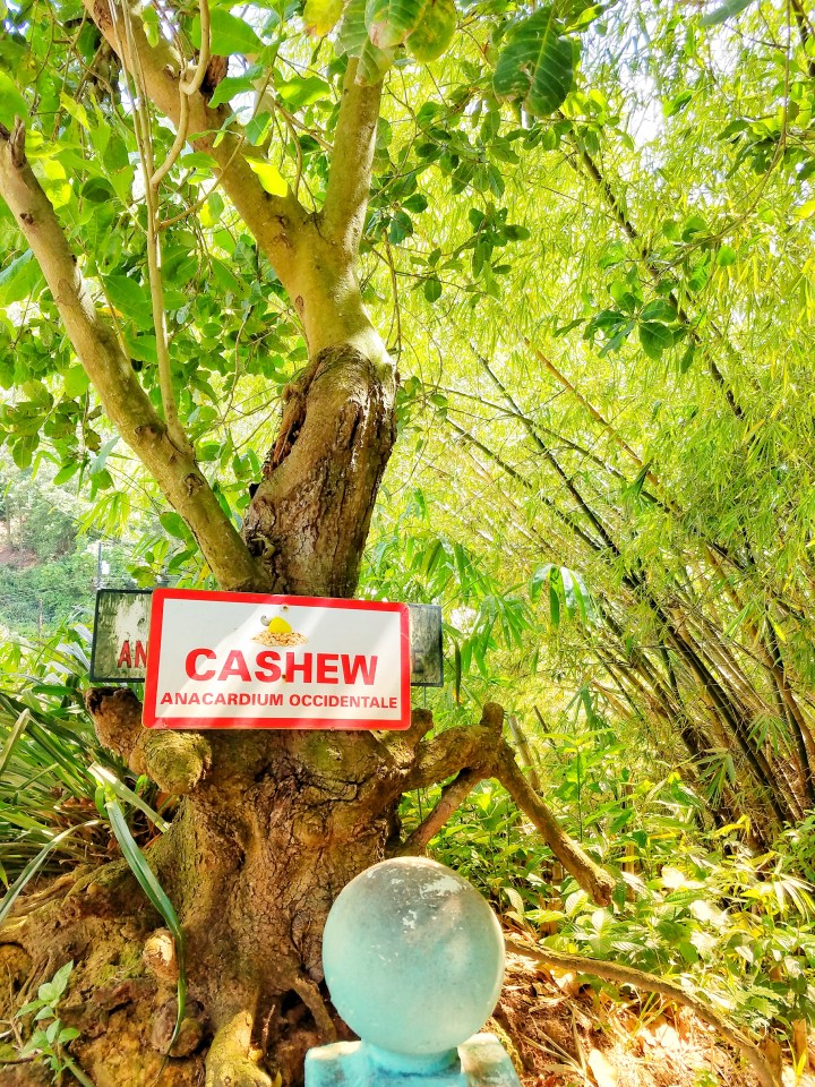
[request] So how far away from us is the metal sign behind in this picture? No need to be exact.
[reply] about 1.5 metres
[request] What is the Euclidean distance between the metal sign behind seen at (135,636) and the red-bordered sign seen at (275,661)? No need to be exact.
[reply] about 0.2 metres
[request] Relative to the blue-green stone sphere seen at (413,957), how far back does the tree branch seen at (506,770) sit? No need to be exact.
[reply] about 0.7 metres
